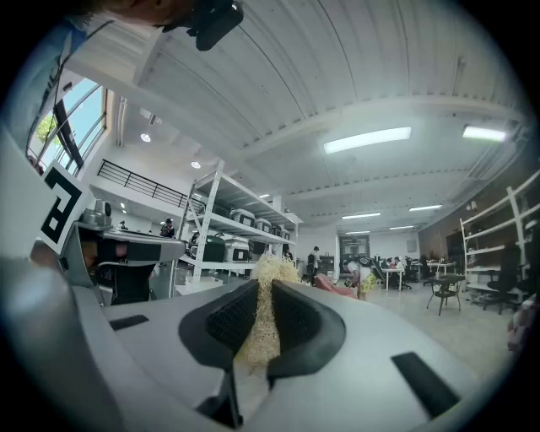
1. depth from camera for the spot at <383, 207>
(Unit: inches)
The camera is 138.8 in from the spot at <383, 207>.
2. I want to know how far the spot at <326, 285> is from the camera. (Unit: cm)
Its depth is about 175.7 cm.
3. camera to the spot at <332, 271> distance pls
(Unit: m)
Approximately 4.996 m.
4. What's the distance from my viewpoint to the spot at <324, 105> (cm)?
Close to 122.7 cm.
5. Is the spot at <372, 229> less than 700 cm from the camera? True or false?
true
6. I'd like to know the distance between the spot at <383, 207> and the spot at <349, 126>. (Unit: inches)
Just about 144.6 in.
